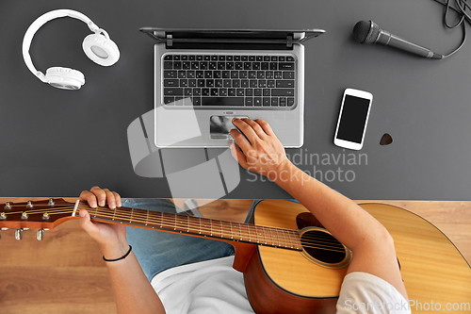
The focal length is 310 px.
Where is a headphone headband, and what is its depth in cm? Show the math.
Pixel: (43, 22)
Edge pixels: (23, 53), (84, 14)
Size in pixels = sqrt((84 - 23)^2 + (53 - 14)^2) = 72 px
Actual size: about 15.6 cm
Depth = focal length * actual size / size in pixels = 310 * 15.6 / 72 = 67.2 cm
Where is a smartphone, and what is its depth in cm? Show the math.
Pixel: (352, 119)
Edge pixels: (347, 147), (359, 90)
Size in pixels = sqrt((359 - 347)^2 + (147 - 90)^2) = 58 px
Actual size: about 13.3 cm
Depth = focal length * actual size / size in pixels = 310 * 13.3 / 58 = 71.1 cm
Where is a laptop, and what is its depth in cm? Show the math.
Pixel: (227, 84)
Edge pixels: (155, 91), (302, 76)
Size in pixels = sqrt((302 - 155)^2 + (91 - 76)^2) = 148 px
Actual size: about 32.8 cm
Depth = focal length * actual size / size in pixels = 310 * 32.8 / 148 = 68.7 cm
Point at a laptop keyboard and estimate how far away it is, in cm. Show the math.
Pixel: (229, 80)
Edge pixels: (162, 79), (296, 82)
Size in pixels = sqrt((296 - 162)^2 + (82 - 79)^2) = 134 px
Actual size: about 29.7 cm
Depth = focal length * actual size / size in pixels = 310 * 29.7 / 134 = 68.7 cm
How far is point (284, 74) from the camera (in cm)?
69.2
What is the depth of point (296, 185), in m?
0.69
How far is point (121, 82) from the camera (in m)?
0.71
